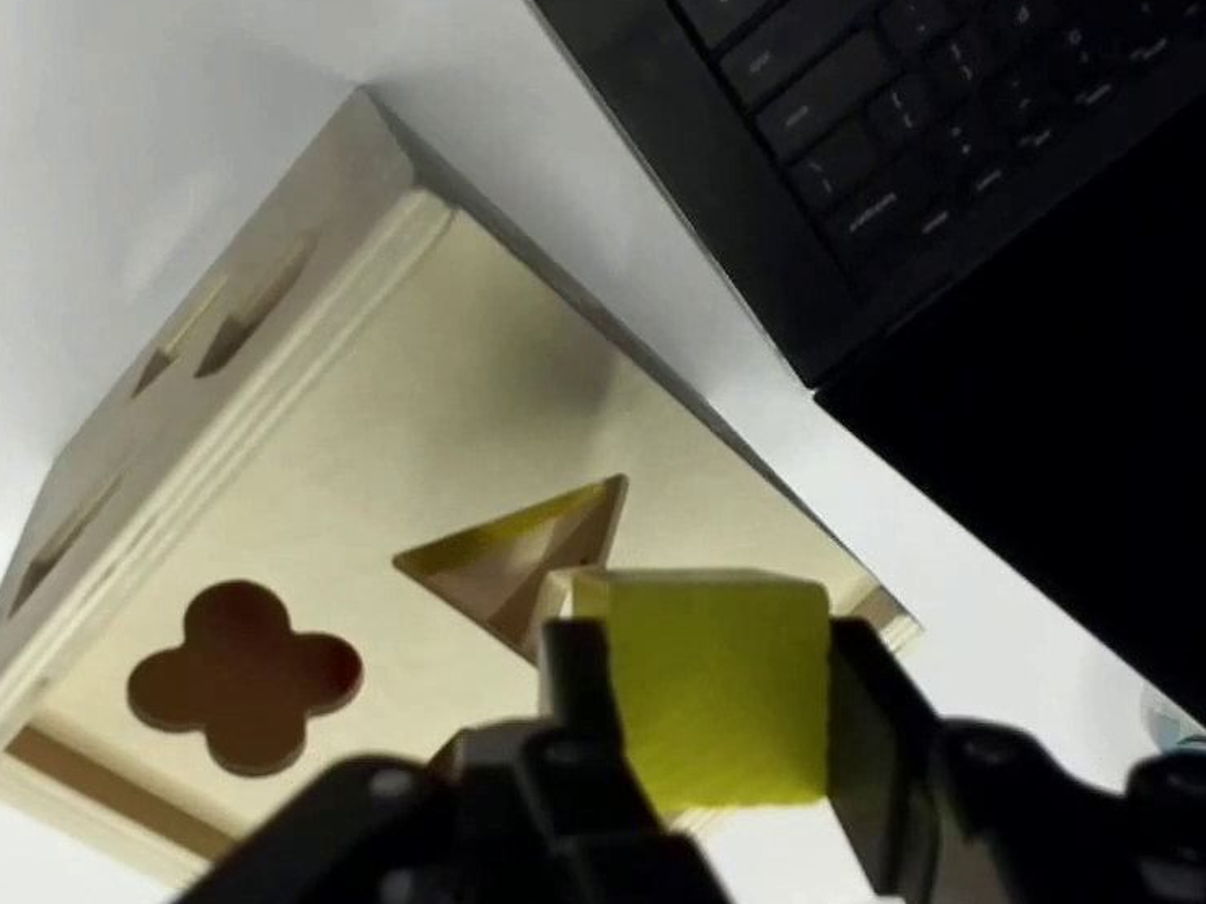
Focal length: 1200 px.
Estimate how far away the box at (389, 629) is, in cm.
24.0
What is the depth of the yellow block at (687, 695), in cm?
16.1
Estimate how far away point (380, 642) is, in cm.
24.0
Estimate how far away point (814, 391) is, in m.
0.371
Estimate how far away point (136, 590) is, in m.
0.214
